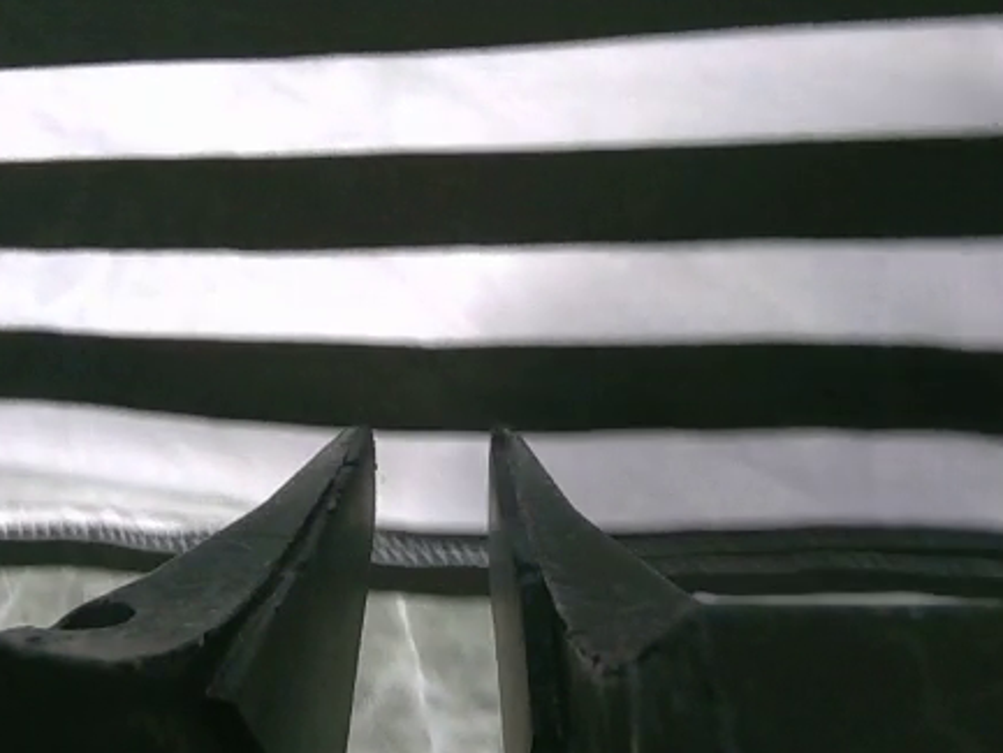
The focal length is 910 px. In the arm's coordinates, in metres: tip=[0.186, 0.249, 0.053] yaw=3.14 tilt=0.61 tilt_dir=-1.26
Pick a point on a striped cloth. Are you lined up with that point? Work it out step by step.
Striped cloth: at (703, 142)
Spot straight below the gripper: (481, 371)
Offset right in the picture: about 0.041 m
Offset up in the picture: about 0.046 m
Picture right, in the arm's axes = (cos(yaw), sin(yaw)) = (cos(3.14), sin(3.14)) = (-1.000, 0.002)
Picture up, in the arm's axes = (-sin(yaw), cos(yaw)) = (-0.002, -1.000)
Move = offset right * picture right + offset up * picture up = 0.041 * (-1.000, 0.002) + 0.046 * (-0.002, -1.000) = (-0.041, -0.046) m
New position = tip + move = (0.186, 0.249) + (-0.041, -0.046) = (0.145, 0.203) m
Distance to move = sqrt((-0.041)^2 + (-0.046)^2) = 0.062 m
Lined up (within 0.02 m)? 0.062 >= 0.02, so no
